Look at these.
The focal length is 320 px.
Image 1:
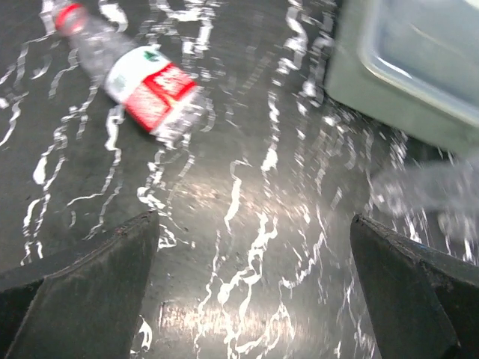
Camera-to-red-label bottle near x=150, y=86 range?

31.4 cm.

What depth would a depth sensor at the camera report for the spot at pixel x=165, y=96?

31.7 cm.

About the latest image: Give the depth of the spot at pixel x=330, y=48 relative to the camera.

43.1 cm.

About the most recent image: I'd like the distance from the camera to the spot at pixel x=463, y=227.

44.7 cm.

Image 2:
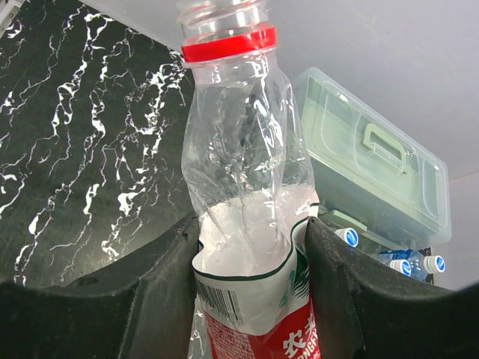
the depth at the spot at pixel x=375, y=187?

55.2 cm.

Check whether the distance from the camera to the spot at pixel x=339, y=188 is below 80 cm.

Yes.

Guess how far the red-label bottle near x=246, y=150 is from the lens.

10.7 cm.

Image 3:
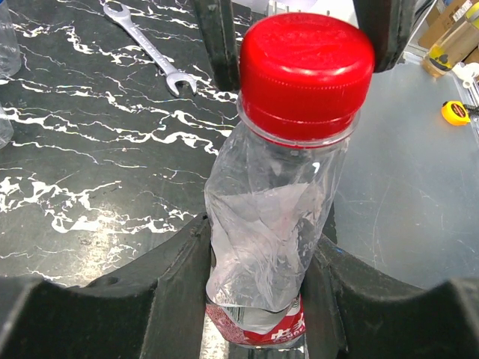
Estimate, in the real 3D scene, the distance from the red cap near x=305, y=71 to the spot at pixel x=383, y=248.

48.2 cm.

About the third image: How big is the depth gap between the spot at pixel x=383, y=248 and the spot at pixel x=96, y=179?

6.6 cm.

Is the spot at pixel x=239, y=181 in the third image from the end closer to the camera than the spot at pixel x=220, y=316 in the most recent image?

No.

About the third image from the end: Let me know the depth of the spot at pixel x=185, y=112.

33.5 cm.

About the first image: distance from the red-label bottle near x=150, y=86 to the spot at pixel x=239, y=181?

14.0 cm.

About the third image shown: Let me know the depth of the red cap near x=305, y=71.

6.6 cm.

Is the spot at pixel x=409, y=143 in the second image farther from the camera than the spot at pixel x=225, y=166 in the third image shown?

Yes.

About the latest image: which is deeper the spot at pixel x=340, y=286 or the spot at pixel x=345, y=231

The spot at pixel x=345, y=231.

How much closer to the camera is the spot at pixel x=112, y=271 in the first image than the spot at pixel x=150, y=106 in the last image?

38.8 cm.

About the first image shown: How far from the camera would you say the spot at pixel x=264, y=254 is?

37.4 cm.

